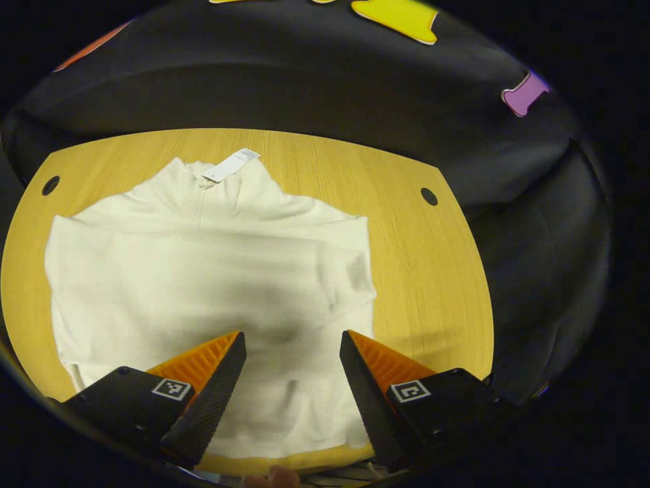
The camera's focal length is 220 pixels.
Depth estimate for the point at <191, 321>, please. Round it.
21cm
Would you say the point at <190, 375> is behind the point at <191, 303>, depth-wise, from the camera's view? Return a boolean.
false
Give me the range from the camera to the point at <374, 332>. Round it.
29cm
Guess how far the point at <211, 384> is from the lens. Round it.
7cm
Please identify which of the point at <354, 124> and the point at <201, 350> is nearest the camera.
the point at <201, 350>
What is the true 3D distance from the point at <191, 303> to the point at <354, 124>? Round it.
45cm
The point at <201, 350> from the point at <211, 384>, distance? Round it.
3cm
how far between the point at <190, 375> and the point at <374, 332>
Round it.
28cm
